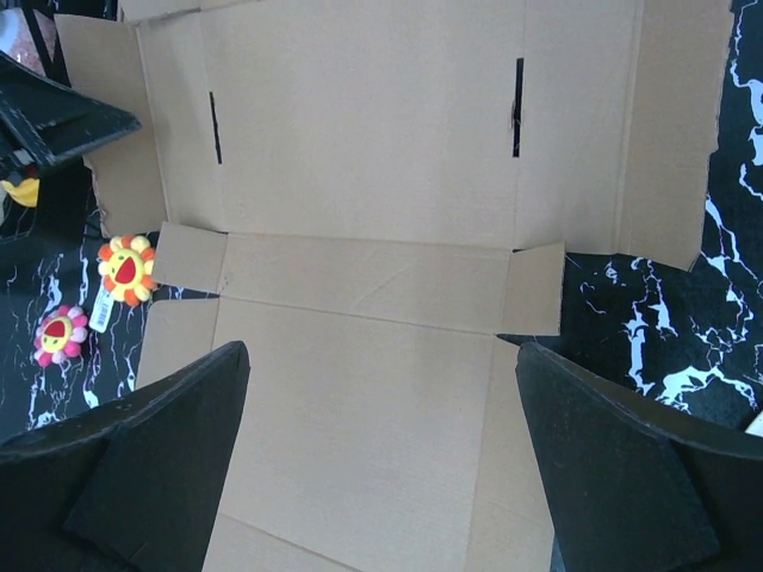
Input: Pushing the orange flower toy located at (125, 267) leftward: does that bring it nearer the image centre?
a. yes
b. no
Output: b
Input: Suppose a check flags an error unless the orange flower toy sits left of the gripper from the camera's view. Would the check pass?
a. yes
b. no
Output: a
